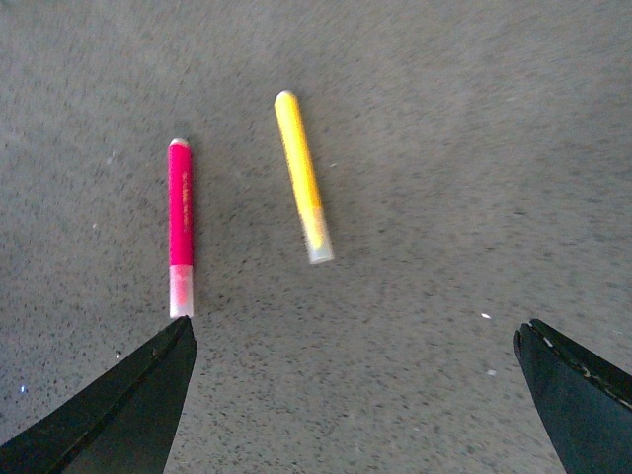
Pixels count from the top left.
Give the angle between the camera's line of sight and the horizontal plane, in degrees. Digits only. 70
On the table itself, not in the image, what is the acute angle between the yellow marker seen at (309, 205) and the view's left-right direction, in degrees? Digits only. 78
